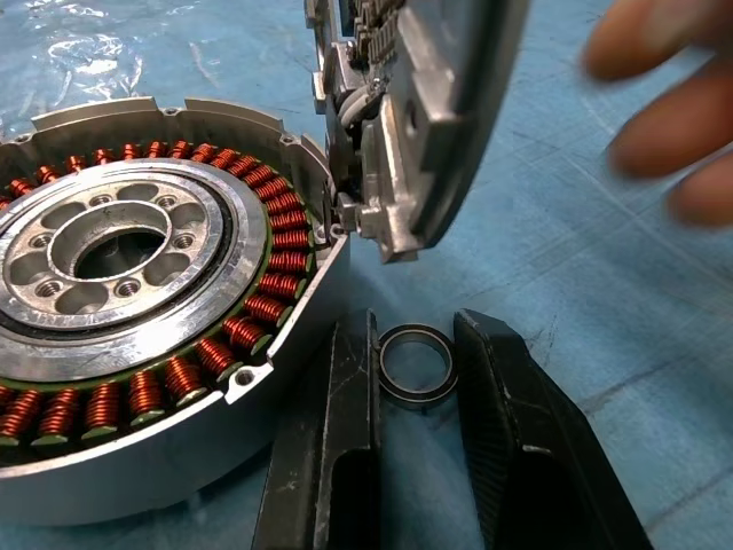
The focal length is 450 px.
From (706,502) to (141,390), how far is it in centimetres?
10.2

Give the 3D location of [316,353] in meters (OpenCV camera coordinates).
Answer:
(-0.008, 0.014, 0.081)

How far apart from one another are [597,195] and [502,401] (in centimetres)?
10.5

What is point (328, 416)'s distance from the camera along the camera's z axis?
65 mm

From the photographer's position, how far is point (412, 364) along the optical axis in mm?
101

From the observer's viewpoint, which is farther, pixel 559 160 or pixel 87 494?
pixel 559 160

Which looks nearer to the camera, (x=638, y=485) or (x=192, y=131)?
(x=638, y=485)

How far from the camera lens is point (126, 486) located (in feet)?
0.222

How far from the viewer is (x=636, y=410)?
94 millimetres

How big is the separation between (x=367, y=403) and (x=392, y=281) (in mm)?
56

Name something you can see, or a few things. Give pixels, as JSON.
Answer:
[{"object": "small metal ring", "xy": [417, 363]}]

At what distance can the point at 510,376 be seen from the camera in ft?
0.231

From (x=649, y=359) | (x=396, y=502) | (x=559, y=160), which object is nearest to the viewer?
(x=396, y=502)

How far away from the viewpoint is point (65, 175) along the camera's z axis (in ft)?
0.371

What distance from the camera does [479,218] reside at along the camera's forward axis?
5.38 inches

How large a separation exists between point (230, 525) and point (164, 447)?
26 mm

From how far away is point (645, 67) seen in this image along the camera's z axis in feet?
0.236

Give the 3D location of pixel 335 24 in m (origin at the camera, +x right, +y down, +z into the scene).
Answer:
(-0.005, -0.051, 0.091)
